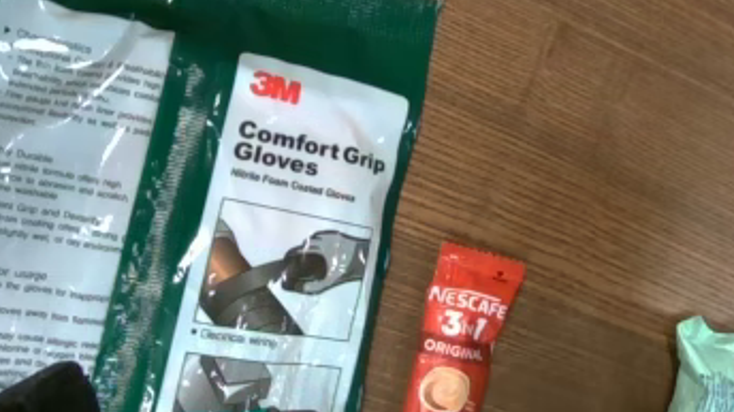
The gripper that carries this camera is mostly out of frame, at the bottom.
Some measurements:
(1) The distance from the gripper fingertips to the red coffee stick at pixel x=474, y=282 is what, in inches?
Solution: 6.0 inches
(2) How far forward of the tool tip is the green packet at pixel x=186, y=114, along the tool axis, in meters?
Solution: 0.125 meters
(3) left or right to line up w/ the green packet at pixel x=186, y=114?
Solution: Left
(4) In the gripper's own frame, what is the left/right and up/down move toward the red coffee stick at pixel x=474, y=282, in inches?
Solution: 0.2 inches right, then 3.0 inches down
